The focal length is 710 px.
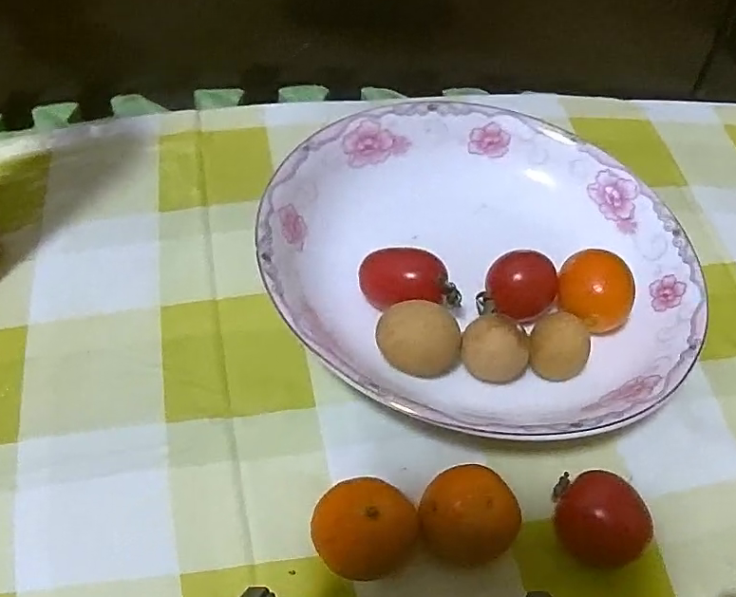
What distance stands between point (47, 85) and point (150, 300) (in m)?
0.168

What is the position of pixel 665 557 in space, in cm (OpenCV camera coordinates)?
(10.6, 8.9, 22.5)

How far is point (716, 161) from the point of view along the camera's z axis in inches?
14.97

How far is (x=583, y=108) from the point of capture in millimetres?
393

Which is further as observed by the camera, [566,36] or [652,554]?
[566,36]

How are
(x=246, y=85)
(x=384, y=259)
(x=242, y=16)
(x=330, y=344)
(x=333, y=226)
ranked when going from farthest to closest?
(x=246, y=85)
(x=242, y=16)
(x=333, y=226)
(x=384, y=259)
(x=330, y=344)

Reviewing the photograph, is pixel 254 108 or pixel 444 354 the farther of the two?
pixel 254 108

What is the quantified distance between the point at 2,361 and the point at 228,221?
0.373 feet

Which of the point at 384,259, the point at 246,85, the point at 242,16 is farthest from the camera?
the point at 246,85

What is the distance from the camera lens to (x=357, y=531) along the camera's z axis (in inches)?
7.85

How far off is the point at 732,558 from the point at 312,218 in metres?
0.211

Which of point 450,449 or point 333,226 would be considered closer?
point 450,449

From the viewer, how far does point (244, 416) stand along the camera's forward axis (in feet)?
0.809

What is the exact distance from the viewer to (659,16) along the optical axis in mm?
370

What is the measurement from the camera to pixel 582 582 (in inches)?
8.53

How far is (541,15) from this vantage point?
1.202ft

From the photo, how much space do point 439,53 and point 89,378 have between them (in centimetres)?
25.2

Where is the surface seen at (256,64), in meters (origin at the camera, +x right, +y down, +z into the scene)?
(-0.060, -0.129, 0.368)

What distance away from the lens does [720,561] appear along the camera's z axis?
8.85 inches

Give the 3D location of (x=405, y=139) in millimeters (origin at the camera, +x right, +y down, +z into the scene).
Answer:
(16, -74, 324)

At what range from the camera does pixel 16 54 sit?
0.334 meters

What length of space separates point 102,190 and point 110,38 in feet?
0.296

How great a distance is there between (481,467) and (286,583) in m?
0.072
